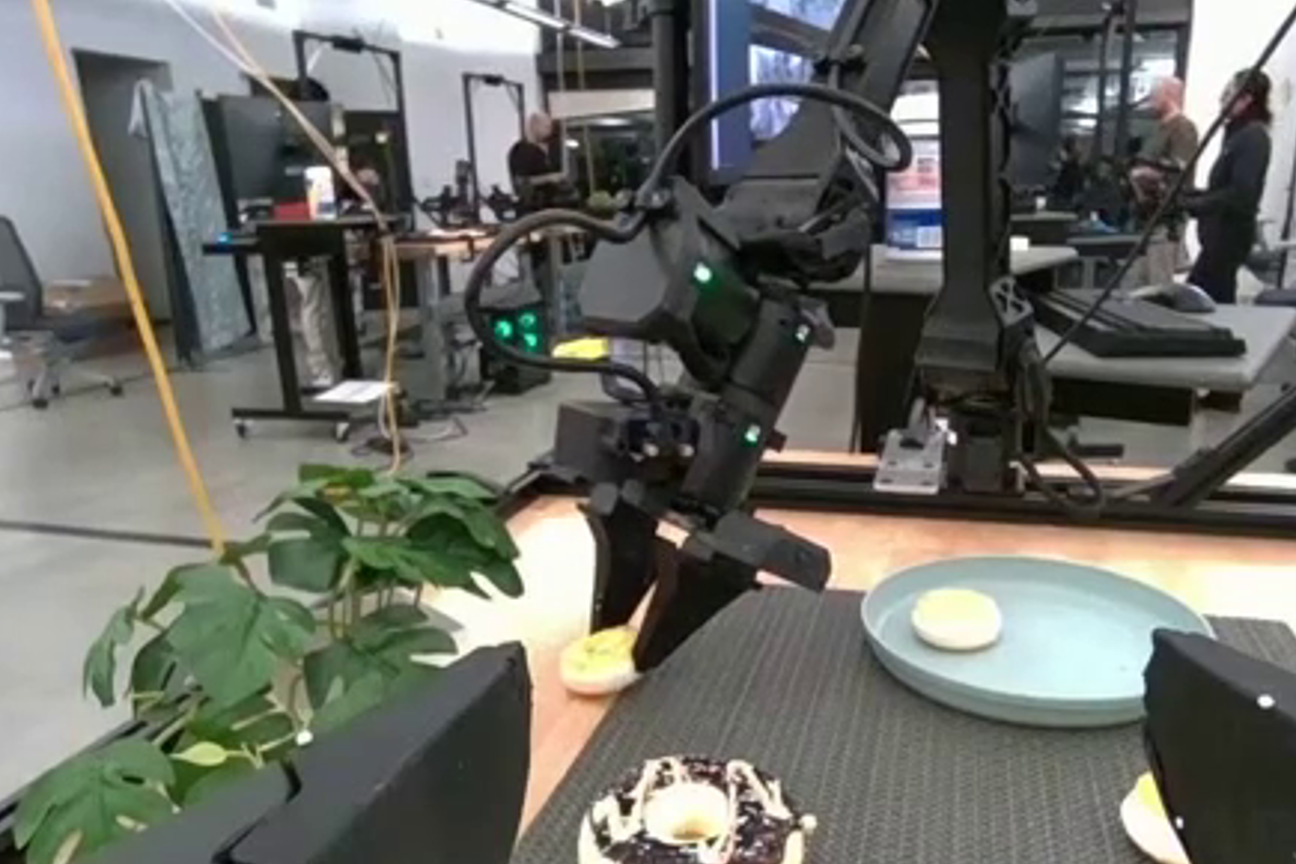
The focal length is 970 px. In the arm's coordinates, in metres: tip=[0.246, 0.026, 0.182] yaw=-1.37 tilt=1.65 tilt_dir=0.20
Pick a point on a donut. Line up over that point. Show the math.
Donut: pixel (600, 662)
Where the gripper would land: below the image
Gap right in the image ≈ -0.086 m
Gap up in the image ≈ 0.366 m
Image right, in the arm's axes = (cos(yaw), sin(yaw)) = (cos(-1.37), sin(-1.37)) = (0.199, -0.980)
Image up, in the arm's axes = (-sin(yaw), cos(yaw)) = (0.980, 0.199)
Move = gap right × image right + gap up × image up = -0.086 × (0.199, -0.980) + 0.366 × (0.980, 0.199) = (0.342, 0.157) m
Target = tip + move = (0.246, 0.026) + (0.342, 0.157) = (0.588, 0.183) m
Distance to move = √(0.342² + 0.157²) = 0.376 m
Already lined up (within 0.02 m)? 0.376 ≥ 0.02, so no
